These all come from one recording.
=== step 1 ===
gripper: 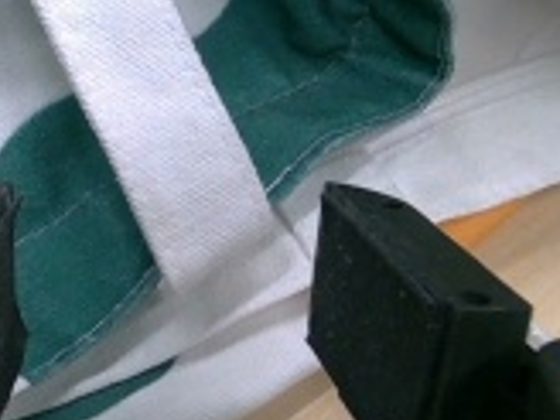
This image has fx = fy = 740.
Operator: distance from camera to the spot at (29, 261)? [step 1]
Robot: 134mm
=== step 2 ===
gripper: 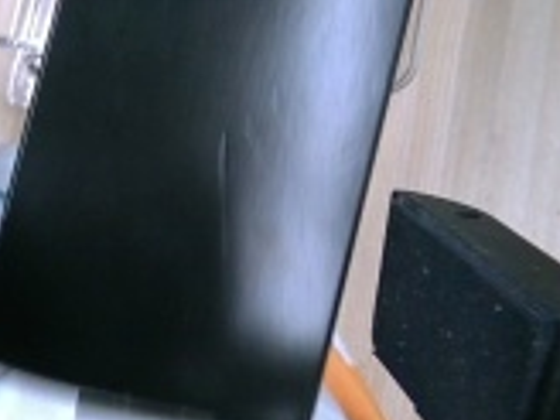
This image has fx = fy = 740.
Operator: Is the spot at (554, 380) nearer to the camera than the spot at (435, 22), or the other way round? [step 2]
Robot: the spot at (554, 380)
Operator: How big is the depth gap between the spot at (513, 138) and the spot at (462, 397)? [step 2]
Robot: 203mm
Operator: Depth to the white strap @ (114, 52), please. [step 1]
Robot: 131mm
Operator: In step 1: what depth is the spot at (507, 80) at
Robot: 193mm
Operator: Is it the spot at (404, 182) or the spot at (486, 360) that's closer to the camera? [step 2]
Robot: the spot at (486, 360)
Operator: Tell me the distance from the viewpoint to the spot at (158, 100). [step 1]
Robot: 134mm
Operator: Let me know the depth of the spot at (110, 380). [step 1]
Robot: 134mm
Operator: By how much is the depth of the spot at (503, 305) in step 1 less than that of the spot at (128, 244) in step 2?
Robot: 44mm
